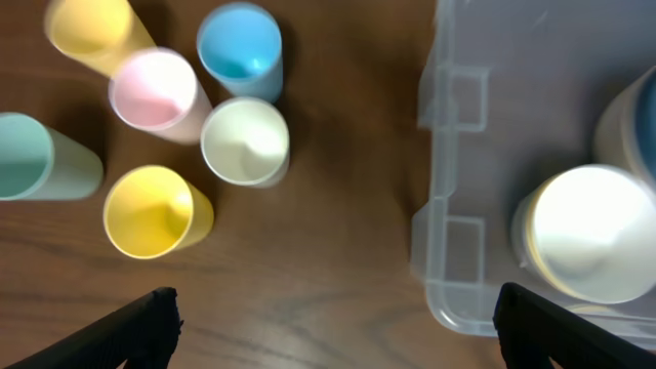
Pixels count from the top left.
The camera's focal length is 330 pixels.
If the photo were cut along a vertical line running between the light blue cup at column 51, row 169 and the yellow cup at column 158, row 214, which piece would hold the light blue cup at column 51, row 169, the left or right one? left
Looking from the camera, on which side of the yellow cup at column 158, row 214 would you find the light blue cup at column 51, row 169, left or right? left
